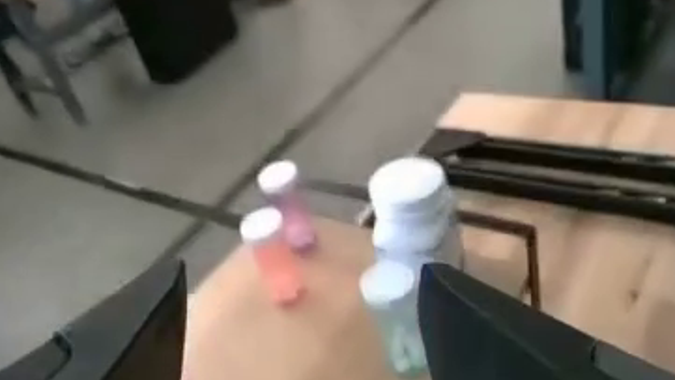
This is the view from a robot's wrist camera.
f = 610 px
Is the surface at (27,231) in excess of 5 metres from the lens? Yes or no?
No

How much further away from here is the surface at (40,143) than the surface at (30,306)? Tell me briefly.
Approximately 1.08 metres.

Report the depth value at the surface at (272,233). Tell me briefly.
About 0.36 metres.

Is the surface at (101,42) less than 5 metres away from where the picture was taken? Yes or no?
Yes

